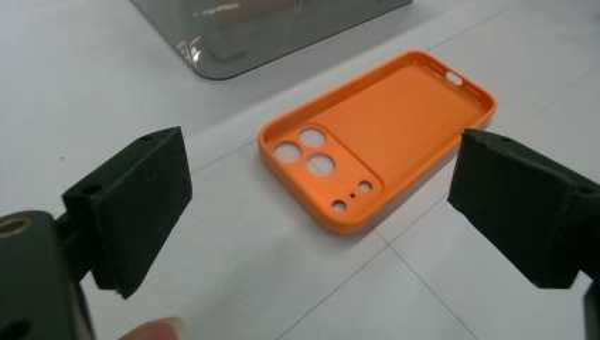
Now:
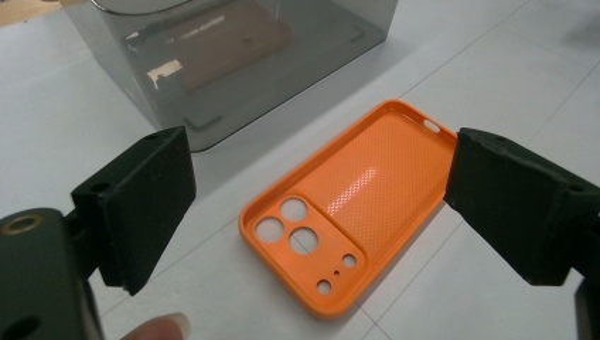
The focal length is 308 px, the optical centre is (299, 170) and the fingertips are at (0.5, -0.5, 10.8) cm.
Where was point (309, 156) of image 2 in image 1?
[330, 95]
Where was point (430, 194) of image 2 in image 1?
[449, 138]
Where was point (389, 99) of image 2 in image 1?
[414, 50]
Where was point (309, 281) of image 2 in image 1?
[325, 199]
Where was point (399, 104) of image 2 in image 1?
[423, 55]
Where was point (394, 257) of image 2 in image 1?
[409, 187]
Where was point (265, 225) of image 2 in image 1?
[283, 148]
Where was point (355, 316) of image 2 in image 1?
[369, 236]
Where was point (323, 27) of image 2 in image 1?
out of view
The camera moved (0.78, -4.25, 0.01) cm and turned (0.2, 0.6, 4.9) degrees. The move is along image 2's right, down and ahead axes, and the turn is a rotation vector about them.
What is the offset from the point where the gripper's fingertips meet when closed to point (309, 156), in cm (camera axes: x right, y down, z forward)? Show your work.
Same point in image 1: (330, 95)
Lens distortion: small
Without the rotation = (330, 95) rotated by (-0.2, -0.6, -4.9) degrees = (320, 94)
Shift in y = 94 − 156 = -62 px
Pixels from centre = 94 − 170 = -76 px
Depth = (focal length × move down − pixels from centre × move ahead) / shift = (308 × (-4.25) − (-76) × 0.01) / (-62) = (-1309 − (-0.76)) / (-62) = -1308.24 / (-62) = 21.1 cm
Right of the camera = (x − centre x) × depth / focal length = (309 − 299) × 21.1 / 308 = 0.7 cm
Down from the camera = (y − centre y) × depth / focal length = (156 − 170) × 21.1 / 308 = -1.0 cm
Offset = (right, down, depth) − fingertips = (0.7, -1.0, 21.1) − (0.5, -0.5, 10.8) = (0.2, -0.5, 10.3) cm
Between the fingers? no
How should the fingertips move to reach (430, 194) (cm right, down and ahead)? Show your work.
Same point in image 1: (449, 138)
Lens distortion: small
Without the rotation = (449, 138) rotated by (-0.2, -0.6, -4.9) degrees = (442, 127)
Shift in y = 127 − 194 = -67 px
Pixels from centre = 127 − 170 = -43 px
Depth = (focal length × move down − pixels from centre × move ahead) / shift = (308 × (-4.25) − (-43) × 0.01) / (-67) = (-1309 − (-0.43)) / (-67) = -1308.57 / (-67) = 19.5 cm
Right of the camera = (x − centre x) × depth / focal length = (430 − 299) × 19.5 / 308 = 8.3 cm
Down from the camera = (y − centre y) × depth / focal length = (194 − 170) × 19.5 / 308 = 1.5 cm
Offset = (right, down, depth) − fingertips = (8.3, 1.5, 19.5) − (0.5, -0.5, 10.8) = (7.8, 2.0, 8.7) cm
Between the fingers? no
